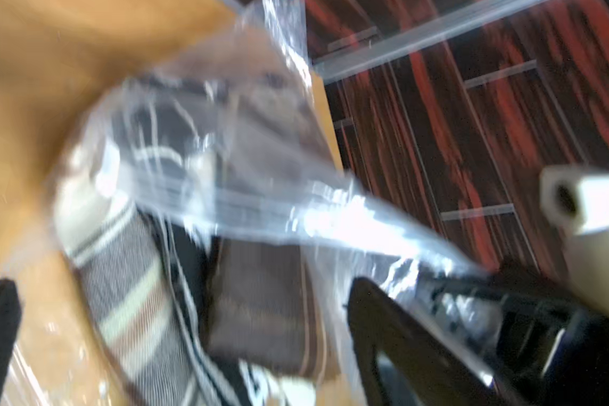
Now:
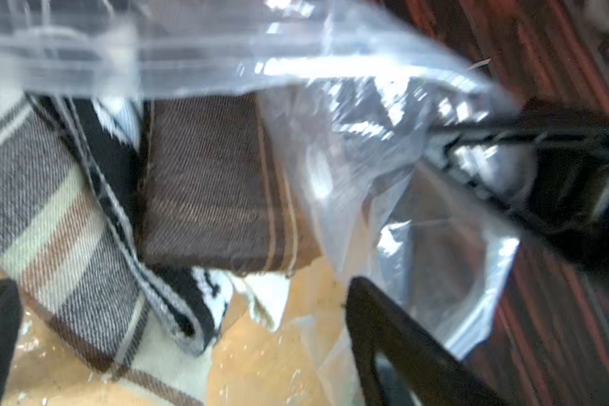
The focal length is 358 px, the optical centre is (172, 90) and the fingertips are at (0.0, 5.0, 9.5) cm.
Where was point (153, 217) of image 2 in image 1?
[218, 312]
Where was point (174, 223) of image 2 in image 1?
[233, 320]
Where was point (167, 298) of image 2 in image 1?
[217, 385]
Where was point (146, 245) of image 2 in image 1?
[210, 334]
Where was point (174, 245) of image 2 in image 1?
[232, 339]
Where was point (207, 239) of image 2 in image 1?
[257, 339]
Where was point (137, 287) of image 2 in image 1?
[191, 369]
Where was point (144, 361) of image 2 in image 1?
out of view
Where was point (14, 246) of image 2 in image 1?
[111, 316]
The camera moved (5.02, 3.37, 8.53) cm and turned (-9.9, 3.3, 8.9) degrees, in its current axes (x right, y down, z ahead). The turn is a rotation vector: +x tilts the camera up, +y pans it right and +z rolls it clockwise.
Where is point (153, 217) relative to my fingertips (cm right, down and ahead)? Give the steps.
In image 1: (218, 312)
Lens distortion: small
Without the rotation = (218, 312) rotated by (9.9, -3.3, -8.9) degrees = (220, 226)
Disparity in x = 220 - 153 = 67 px
Pixels from centre = 220 - 172 = 48 px
Depth = (focal length * move right - pixels from centre * move ahead) / disparity = (358 * 5.02 - 48 * 8.53) / 67 = (1797.16 - 409.44) / 67 = 1387.72 / 67 = 20.7 cm
Right of the camera ≈ -1.1 cm
Down from the camera ≈ 6.9 cm
Offset = (right, down, depth) - fingertips = (-1.1, 6.9, 20.7) - (0.0, 5.0, 9.5) = (-1.1, 1.9, 11.2) cm
Between the fingers? no
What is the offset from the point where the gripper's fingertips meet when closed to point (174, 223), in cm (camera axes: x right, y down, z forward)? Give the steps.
In image 1: (233, 320)
Lens distortion: small
Without the rotation = (233, 320) rotated by (9.9, -3.3, -8.9) degrees = (235, 230)
Disparity in x = 235 - 174 = 61 px
Pixels from centre = 235 - 172 = 63 px
Depth = (focal length * move right - pixels from centre * move ahead) / disparity = (358 * 5.02 - 63 * 8.53) / 61 = (1797.16 - 537.39) / 61 = 1259.77 / 61 = 20.7 cm
Right of the camera ≈ 0.1 cm
Down from the camera ≈ 7.2 cm
Offset = (right, down, depth) - fingertips = (0.1, 7.2, 20.7) - (0.0, 5.0, 9.5) = (0.1, 2.2, 11.2) cm
Between the fingers? no
